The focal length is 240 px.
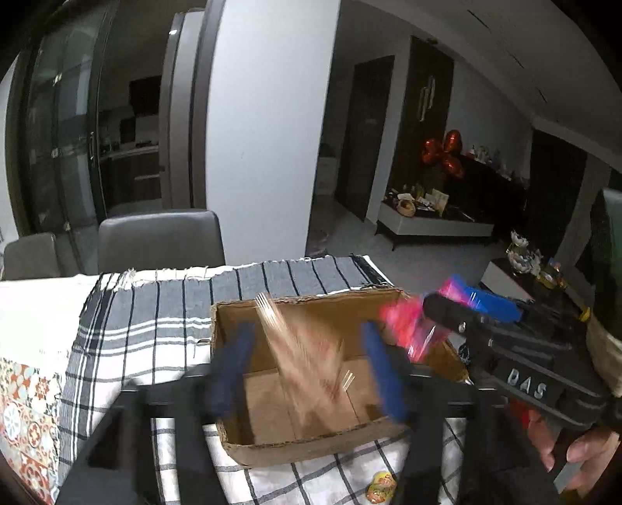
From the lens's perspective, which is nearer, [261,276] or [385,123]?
[261,276]

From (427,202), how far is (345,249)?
41.20 inches

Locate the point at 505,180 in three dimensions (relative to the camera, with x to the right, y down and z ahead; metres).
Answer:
(2.980, -1.258, 2.516)

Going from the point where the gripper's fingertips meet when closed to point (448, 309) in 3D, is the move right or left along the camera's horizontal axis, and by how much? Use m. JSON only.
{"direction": "right", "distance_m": 0.087}

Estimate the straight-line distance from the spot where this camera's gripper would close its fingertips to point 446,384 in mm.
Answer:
80

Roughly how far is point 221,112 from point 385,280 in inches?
40.99

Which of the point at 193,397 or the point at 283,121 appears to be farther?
the point at 283,121

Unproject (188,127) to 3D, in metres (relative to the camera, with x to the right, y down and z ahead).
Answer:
(-0.613, -0.704, 0.969)

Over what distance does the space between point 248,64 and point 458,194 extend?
2637mm

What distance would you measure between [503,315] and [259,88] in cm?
123.8

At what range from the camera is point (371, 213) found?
2.673 meters

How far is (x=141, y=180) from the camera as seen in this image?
243.4 centimetres

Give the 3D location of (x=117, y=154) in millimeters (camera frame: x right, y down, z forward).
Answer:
(-2491, -1427, 2121)

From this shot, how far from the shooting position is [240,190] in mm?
1194

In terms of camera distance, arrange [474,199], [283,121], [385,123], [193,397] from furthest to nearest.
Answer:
[474,199] > [385,123] > [283,121] > [193,397]

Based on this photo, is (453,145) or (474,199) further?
(474,199)

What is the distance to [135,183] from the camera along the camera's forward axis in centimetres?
242.5

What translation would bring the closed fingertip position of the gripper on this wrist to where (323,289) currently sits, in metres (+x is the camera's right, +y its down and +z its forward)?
(0.034, 0.020, 0.392)

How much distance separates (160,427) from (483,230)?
3.621m

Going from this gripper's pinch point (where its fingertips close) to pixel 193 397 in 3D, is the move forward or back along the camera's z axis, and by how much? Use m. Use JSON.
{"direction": "back", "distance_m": 0.063}

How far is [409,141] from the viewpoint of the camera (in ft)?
6.728

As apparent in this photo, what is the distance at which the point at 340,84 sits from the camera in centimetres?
265.7

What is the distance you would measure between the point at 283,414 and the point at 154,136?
3.590m

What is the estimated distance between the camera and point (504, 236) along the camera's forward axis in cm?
301.0

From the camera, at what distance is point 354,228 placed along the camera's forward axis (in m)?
2.637

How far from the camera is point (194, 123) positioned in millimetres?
916

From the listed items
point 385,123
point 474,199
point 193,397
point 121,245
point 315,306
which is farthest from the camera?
point 474,199
